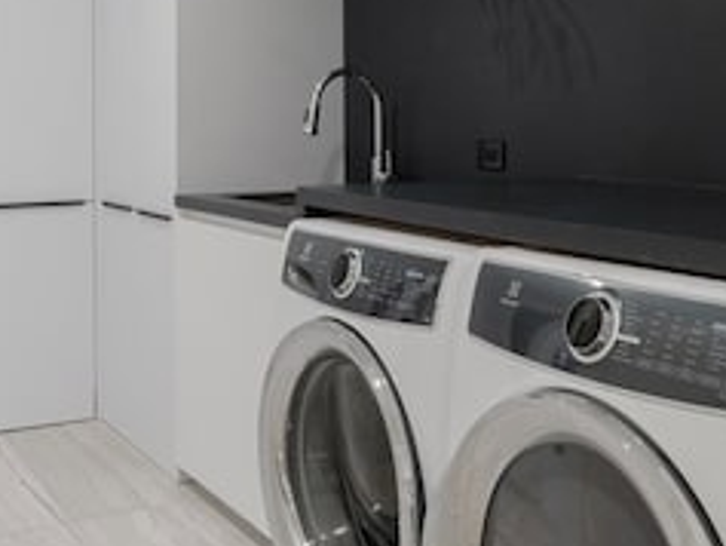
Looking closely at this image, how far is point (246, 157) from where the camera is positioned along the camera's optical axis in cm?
351

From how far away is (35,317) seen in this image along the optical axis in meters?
4.11

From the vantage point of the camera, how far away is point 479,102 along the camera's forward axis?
3005mm

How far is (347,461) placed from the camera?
2088 mm

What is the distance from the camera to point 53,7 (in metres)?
4.00

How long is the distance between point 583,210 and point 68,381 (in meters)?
2.83

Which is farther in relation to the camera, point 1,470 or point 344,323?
point 1,470

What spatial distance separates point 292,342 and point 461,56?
4.15 feet

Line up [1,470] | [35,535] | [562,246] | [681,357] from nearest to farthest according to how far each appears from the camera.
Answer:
1. [681,357]
2. [562,246]
3. [35,535]
4. [1,470]

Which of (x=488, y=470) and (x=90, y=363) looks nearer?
(x=488, y=470)

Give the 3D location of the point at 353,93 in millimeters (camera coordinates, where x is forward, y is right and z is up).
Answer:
(3633, -28, 572)

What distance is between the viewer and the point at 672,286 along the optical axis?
1317 mm

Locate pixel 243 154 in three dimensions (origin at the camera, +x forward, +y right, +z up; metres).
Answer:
(3.51, -0.36, 0.36)

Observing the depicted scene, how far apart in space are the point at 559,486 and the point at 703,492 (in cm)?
28

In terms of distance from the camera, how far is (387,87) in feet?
11.2

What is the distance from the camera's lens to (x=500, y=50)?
2.90 meters

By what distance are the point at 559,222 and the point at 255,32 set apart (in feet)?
6.98

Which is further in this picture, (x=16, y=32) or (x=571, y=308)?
(x=16, y=32)

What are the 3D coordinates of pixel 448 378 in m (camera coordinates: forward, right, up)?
(1.67, 0.12, -0.15)

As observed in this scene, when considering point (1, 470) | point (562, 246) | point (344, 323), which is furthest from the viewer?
point (1, 470)

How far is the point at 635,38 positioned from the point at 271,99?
4.63 feet

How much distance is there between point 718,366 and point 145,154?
271 centimetres

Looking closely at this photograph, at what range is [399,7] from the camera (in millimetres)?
3320
